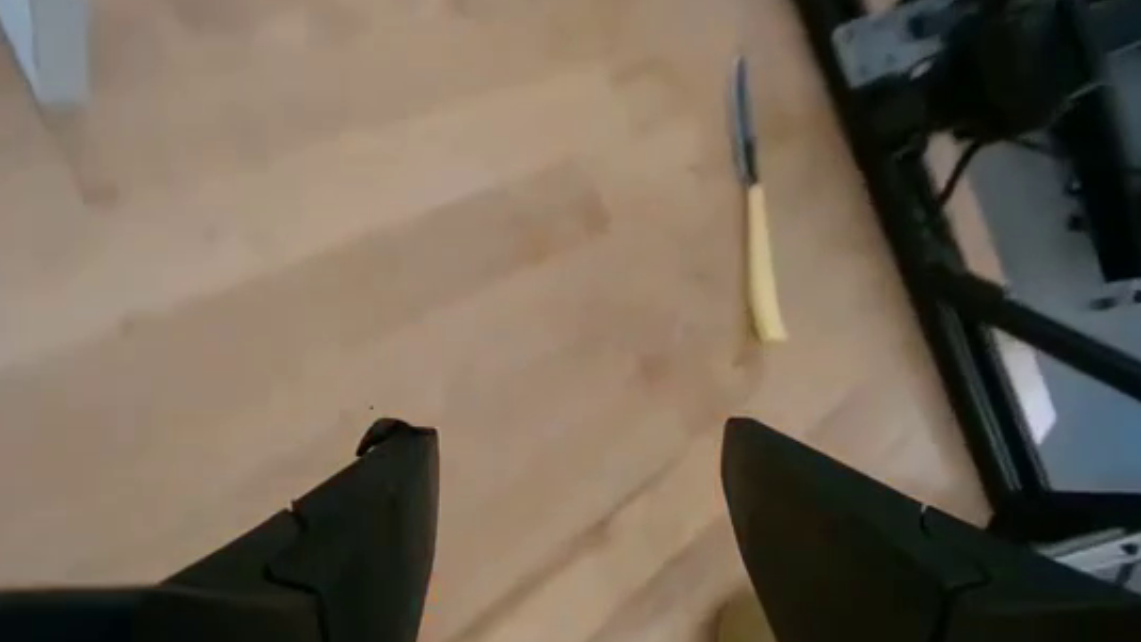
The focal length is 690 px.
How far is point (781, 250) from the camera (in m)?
0.50
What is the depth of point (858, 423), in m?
0.52
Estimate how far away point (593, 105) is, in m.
0.42
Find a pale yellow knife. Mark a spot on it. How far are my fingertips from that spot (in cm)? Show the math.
Where the fingertips would meet: pixel (579, 443), depth ≈ 11.0 cm
Pale yellow knife: pixel (762, 295), depth ≈ 46.2 cm
Ahead = object depth - fingertip depth = 46.2 - 11.0 = 35.2 cm
Right of the fingertips ≈ 15.5 cm
Down from the fingertips ≈ -3.7 cm
Total distance = sqrt(ahead^2 + right^2 + down^2) = sqrt(35.2^2 + 15.5^2 + (-3.7)^2) = 38.6 cm
